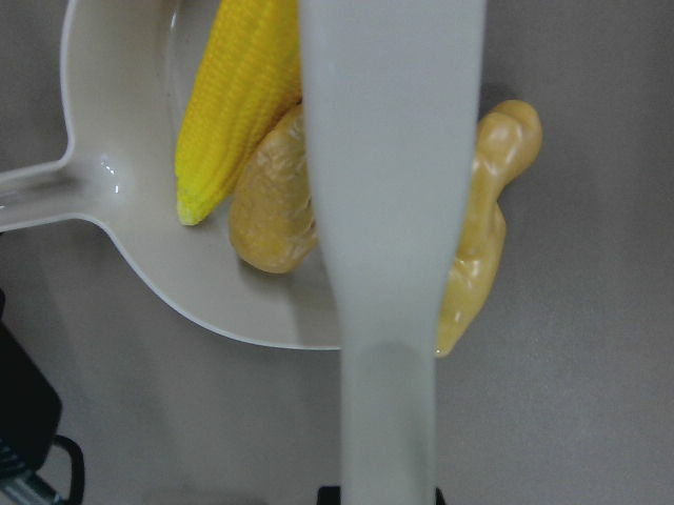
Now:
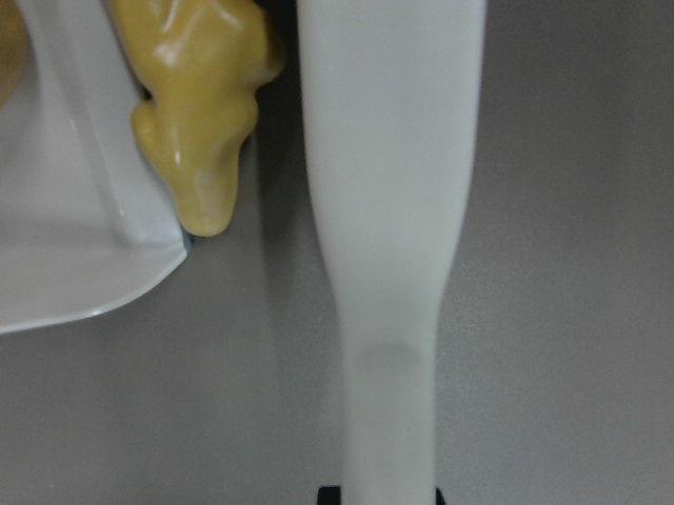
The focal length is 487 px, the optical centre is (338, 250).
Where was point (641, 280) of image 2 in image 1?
out of view
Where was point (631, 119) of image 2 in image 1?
out of view
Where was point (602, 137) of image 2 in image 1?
out of view
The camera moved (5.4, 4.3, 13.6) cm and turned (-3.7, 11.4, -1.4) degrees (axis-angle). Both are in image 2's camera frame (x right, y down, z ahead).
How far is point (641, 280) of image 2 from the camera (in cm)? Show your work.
In image 1: out of view, so can't triangulate
Estimated depth ≈ 20.9 cm
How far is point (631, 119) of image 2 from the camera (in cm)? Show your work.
In image 1: out of view, so can't triangulate
Estimated depth ≈ 17.9 cm
